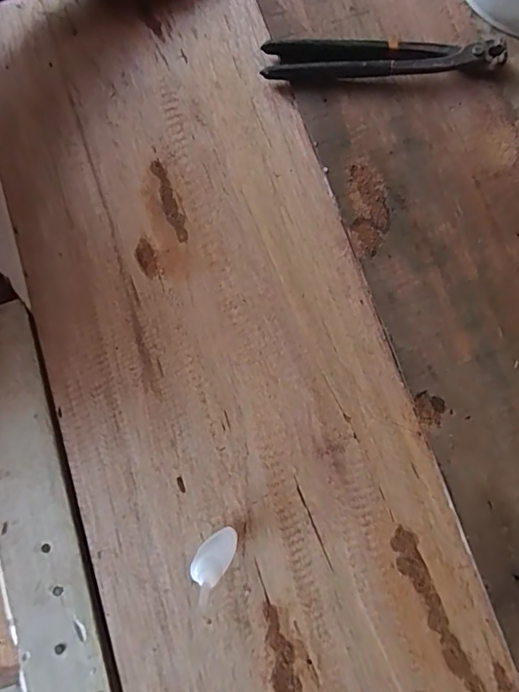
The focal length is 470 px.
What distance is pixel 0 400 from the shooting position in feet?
1.344

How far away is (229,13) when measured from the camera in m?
0.422

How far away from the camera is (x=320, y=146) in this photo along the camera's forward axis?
1.340 feet

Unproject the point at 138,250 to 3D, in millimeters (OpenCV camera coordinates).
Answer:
(-105, -89, 412)

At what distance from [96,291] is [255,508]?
0.225 metres

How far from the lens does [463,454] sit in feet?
1.266

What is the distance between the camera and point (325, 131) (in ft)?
1.347

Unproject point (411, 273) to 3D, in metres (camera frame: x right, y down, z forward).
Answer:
(0.133, -0.066, 0.394)

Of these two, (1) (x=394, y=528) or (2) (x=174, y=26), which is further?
(2) (x=174, y=26)

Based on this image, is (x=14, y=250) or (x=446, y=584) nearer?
(x=446, y=584)

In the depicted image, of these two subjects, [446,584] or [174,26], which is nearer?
[446,584]

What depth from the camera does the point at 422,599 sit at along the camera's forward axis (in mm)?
380

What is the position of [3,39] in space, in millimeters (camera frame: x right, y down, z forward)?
(-248, -302, 436)

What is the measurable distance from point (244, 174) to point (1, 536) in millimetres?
358

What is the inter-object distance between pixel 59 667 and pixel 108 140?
430mm

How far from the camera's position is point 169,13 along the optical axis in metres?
0.425

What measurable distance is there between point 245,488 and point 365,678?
0.530ft

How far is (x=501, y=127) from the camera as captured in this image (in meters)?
0.401

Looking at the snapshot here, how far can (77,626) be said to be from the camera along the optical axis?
393 mm

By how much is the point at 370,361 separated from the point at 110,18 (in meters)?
0.408

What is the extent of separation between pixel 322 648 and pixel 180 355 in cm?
24.8
